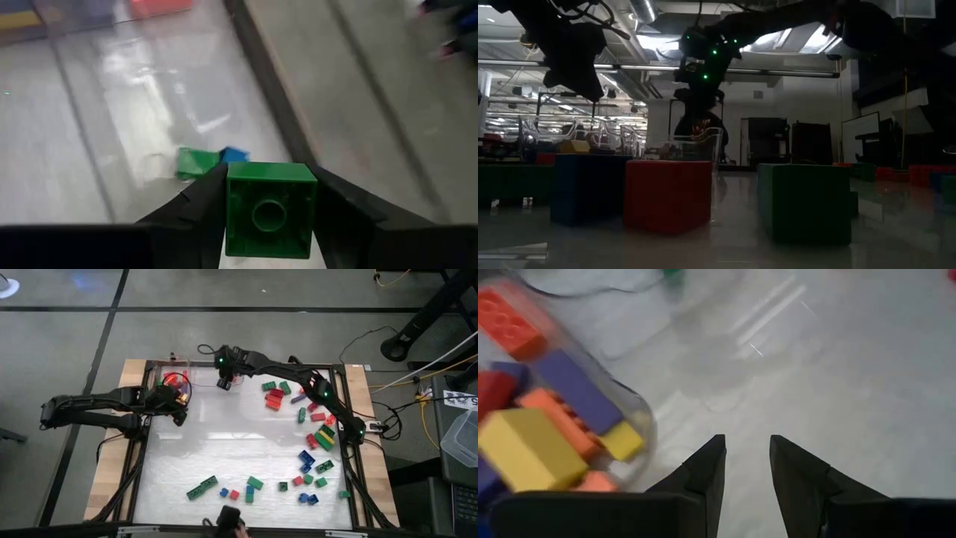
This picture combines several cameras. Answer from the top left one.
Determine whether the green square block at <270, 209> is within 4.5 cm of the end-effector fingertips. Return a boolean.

true

